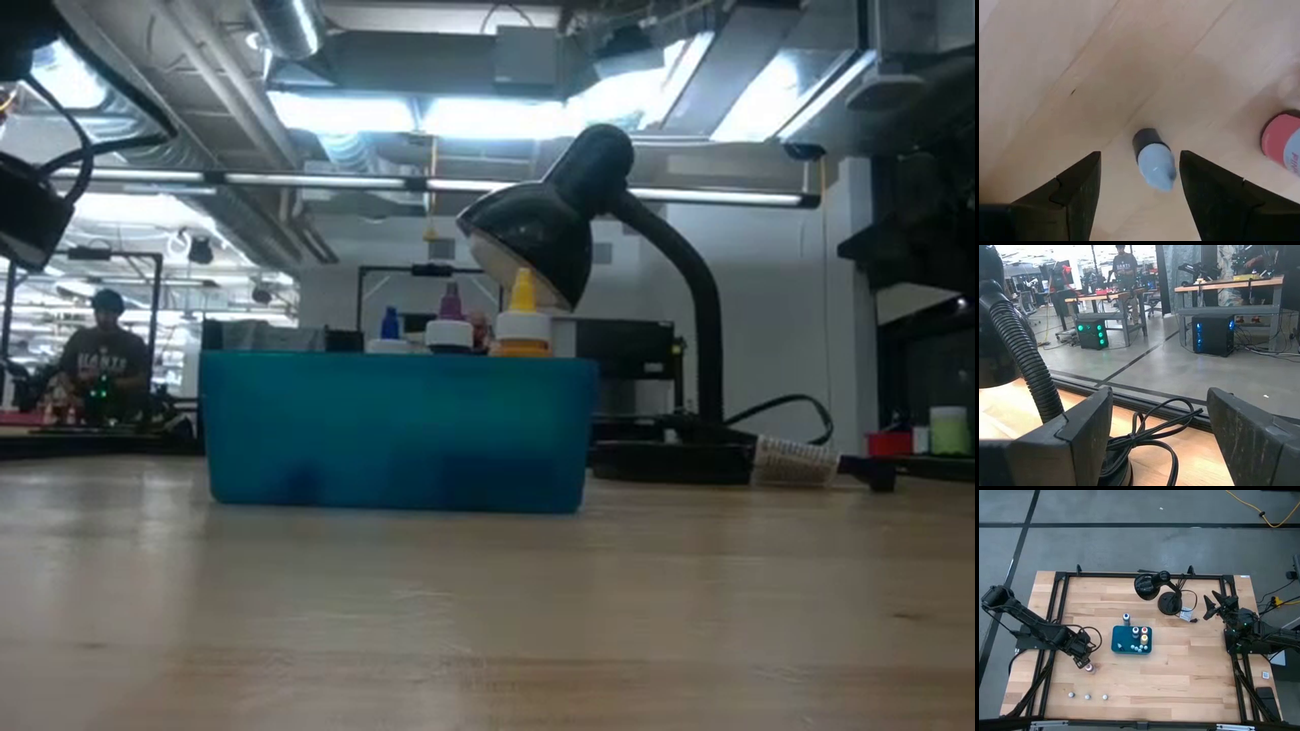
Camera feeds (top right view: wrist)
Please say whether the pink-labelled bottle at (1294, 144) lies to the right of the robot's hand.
Yes
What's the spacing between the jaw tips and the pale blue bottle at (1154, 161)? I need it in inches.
0.4 inches
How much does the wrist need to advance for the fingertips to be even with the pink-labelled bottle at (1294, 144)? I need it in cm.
0.8 centimeters
